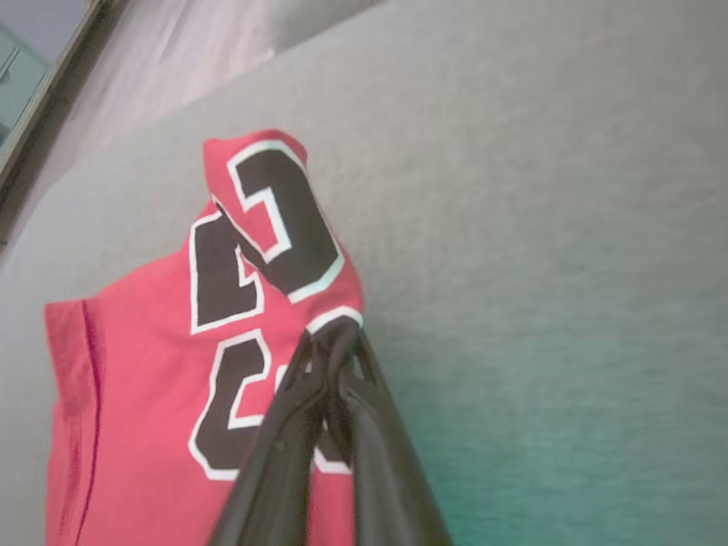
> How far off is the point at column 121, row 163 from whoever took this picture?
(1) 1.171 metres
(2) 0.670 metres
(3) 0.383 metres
(3) 0.383 metres
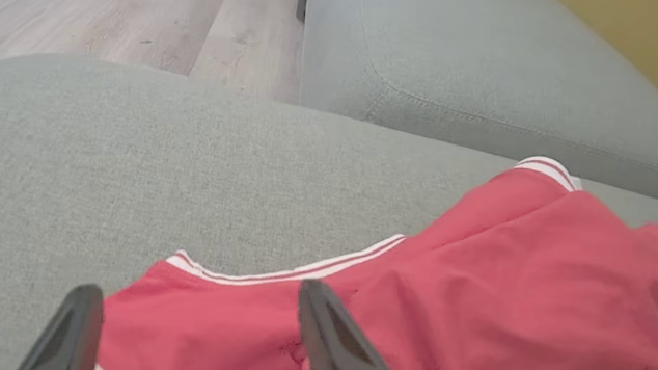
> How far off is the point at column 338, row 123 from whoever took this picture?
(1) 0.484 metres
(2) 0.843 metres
(1) 0.484 metres
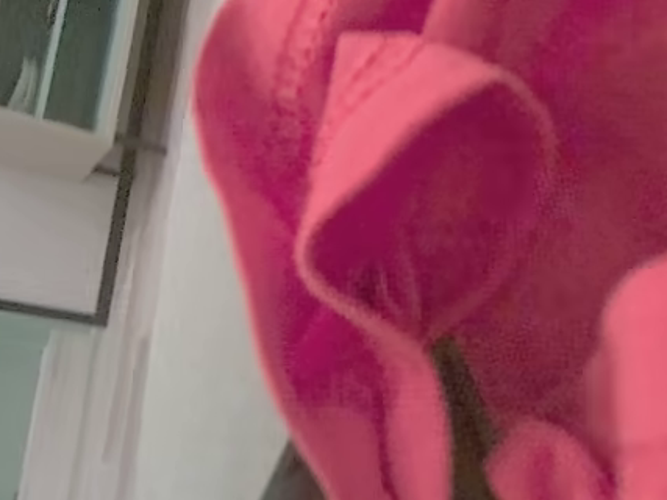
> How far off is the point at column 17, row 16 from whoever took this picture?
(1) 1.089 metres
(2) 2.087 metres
(2) 2.087 metres
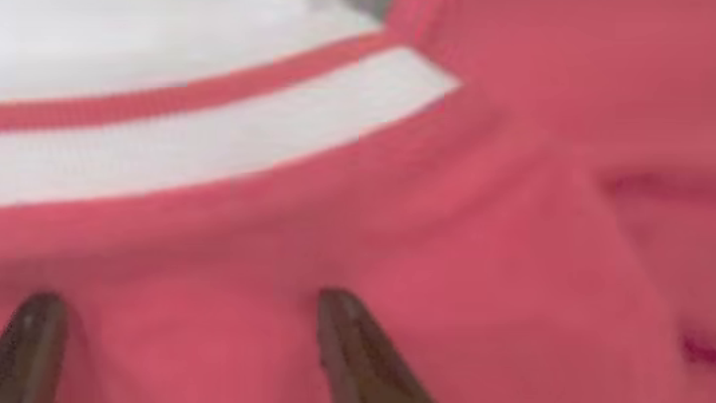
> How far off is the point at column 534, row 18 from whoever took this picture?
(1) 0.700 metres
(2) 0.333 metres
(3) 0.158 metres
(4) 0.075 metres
(3) 0.158 metres
